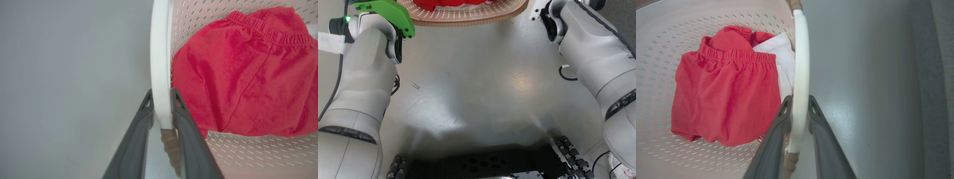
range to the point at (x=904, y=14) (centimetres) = 17.3
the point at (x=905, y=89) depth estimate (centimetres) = 17.2
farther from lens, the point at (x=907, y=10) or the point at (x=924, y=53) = point at (x=907, y=10)
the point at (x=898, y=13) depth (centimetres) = 18.5
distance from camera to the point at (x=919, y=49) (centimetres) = 13.8
